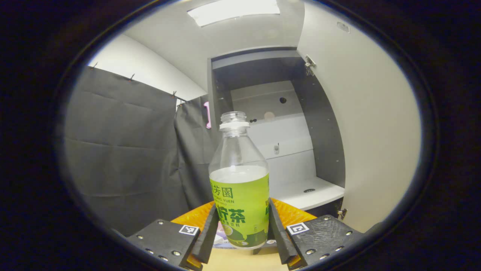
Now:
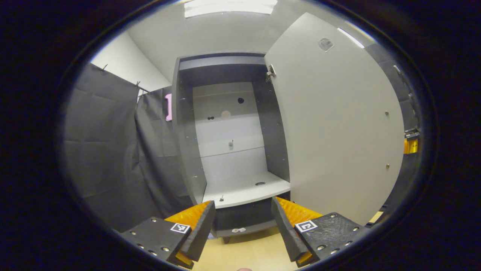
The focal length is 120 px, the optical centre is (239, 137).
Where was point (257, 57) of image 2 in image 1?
[290, 50]
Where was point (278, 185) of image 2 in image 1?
[330, 191]
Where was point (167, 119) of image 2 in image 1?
[208, 126]
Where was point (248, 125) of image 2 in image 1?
[294, 126]
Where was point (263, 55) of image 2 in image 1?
[295, 48]
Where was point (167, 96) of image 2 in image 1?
[205, 104]
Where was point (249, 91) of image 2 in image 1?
[290, 90]
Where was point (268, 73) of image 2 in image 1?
[307, 64]
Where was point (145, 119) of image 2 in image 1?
[184, 127]
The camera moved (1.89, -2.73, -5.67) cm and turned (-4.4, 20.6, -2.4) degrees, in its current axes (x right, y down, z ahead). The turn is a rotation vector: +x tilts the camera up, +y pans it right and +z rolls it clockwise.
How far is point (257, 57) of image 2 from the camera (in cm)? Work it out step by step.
Match in image 1: (290, 50)
Lens distortion: too large to triangulate
Depth ≈ 44.5 cm
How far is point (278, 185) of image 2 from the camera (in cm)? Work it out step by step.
Match in image 1: (330, 191)
Lens distortion: too large to triangulate
Depth ≈ 47.2 cm
